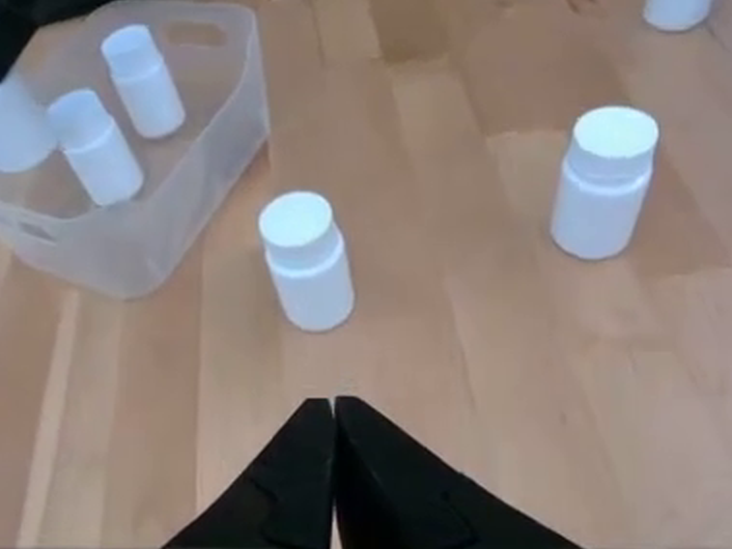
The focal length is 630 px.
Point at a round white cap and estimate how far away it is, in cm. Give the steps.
Pixel: (615, 136)
Edge pixels: (572, 133), (652, 155)
Span in pixels = √((652 − 572)² + (155 − 133)²) = 83 px
Actual span ≈ 3.5 cm
Distance from the camera = focal length × actual span / span in pixels = 630 × 3.5 / 83 = 26.6 cm
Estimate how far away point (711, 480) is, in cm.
25.7
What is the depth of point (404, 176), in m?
0.40
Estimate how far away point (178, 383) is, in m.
0.34
